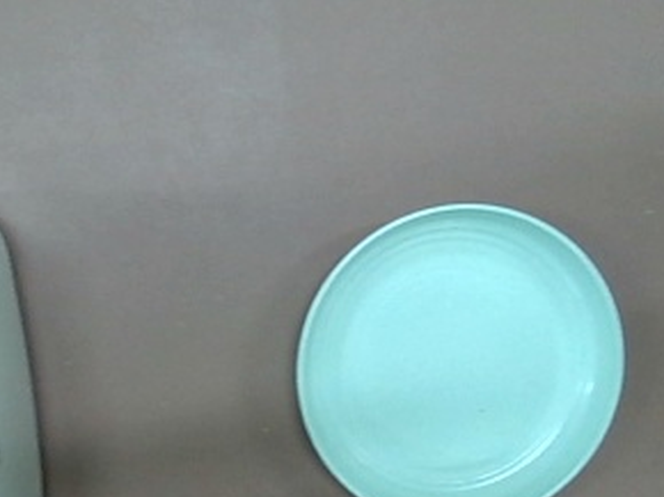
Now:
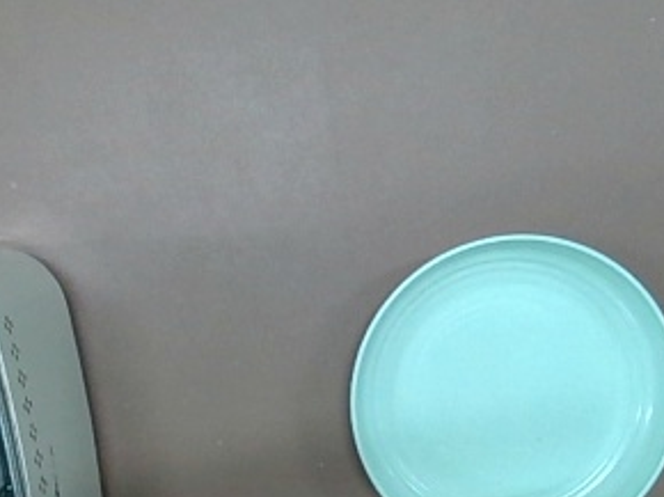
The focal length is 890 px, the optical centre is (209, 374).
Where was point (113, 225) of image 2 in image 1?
[59, 175]
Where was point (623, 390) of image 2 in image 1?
[566, 364]
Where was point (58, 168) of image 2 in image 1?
[3, 111]
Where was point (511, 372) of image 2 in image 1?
[458, 342]
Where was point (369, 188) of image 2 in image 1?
[325, 149]
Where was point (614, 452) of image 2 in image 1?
[554, 425]
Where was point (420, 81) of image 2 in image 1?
[381, 41]
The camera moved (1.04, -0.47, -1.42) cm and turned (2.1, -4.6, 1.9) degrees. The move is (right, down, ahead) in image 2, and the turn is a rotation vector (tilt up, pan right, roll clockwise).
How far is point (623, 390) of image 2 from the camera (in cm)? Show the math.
Match in image 1: (566, 364)
Lens distortion: small
Without the rotation = (566, 364) rotated by (-2.1, 4.6, -1.9) degrees = (652, 383)
Shift in x = 652 - 623 = 29 px
Pixels from centre = 652 - 209 = 443 px
Depth = (focal length * move right - pixels from centre * move ahead) / shift = (890 * 1.04 - 443 * (-1.42)) / 29 = (925.6 - (-629.06)) / 29 = 1554.66 / 29 = 53.6 cm
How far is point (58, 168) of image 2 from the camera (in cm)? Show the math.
Match in image 1: (3, 111)
Lens distortion: small
Without the rotation = (3, 111) rotated by (-2.1, 4.6, -1.9) degrees = (71, 155)
Shift in x = 71 - 58 = 13 px
Pixels from centre = 71 - 209 = -138 px
Depth = (focal length * move right - pixels from centre * move ahead) / shift = (890 * 1.04 - (-138) * (-1.42)) / 13 = (925.6 - 195.96) / 13 = 729.64 / 13 = 56.1 cm
